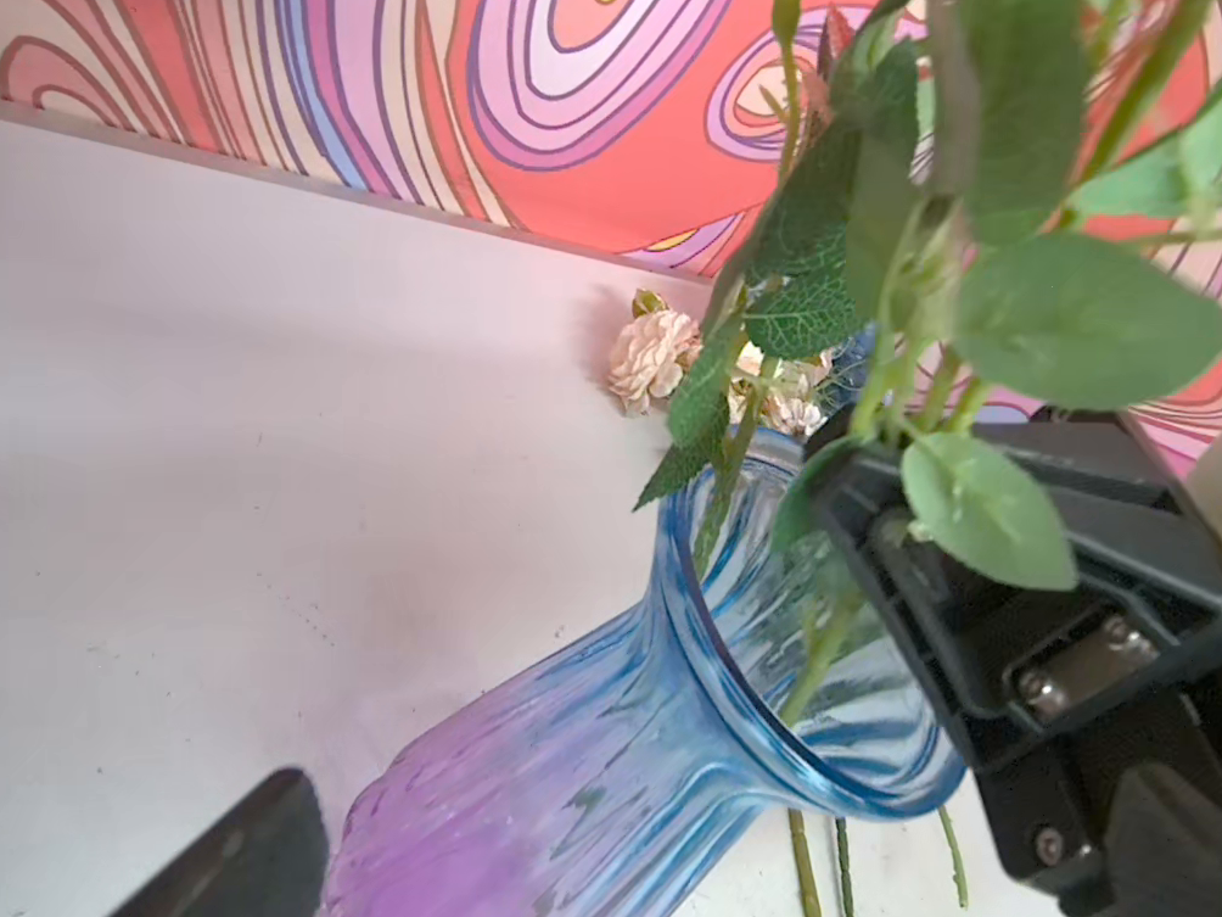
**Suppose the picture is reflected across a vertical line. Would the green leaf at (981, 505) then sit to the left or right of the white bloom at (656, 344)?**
Left

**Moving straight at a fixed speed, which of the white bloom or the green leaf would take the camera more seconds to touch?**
The white bloom

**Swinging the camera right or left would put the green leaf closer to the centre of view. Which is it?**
Right

